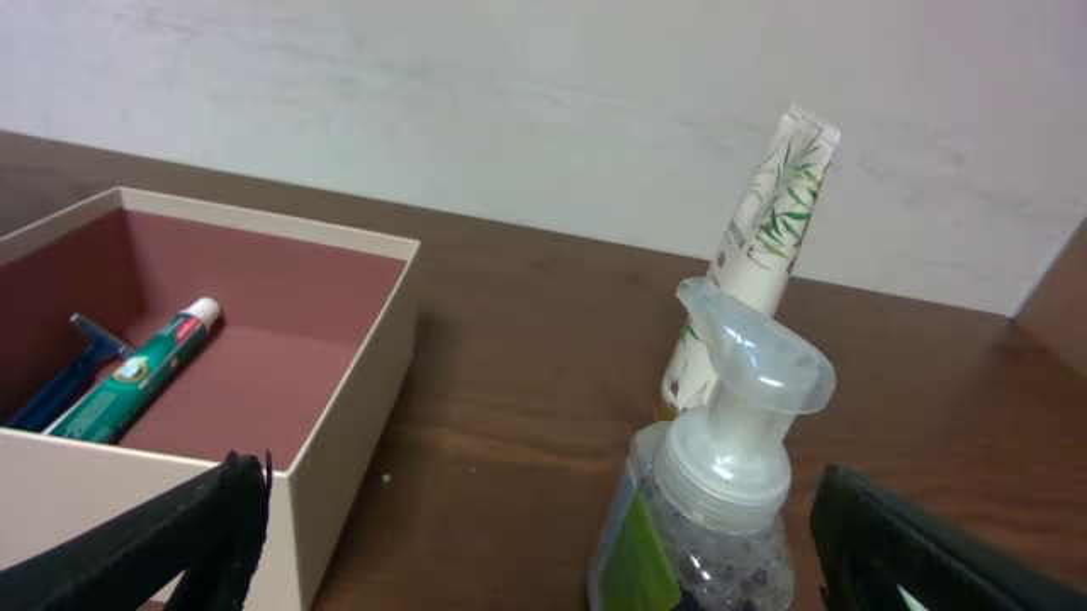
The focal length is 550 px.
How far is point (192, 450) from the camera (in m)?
0.29
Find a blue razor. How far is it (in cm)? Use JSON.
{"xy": [65, 387], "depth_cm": 29.6}
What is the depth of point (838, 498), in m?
0.09
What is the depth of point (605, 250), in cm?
59.6
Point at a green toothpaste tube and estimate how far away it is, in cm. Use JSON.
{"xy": [111, 406], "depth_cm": 28.4}
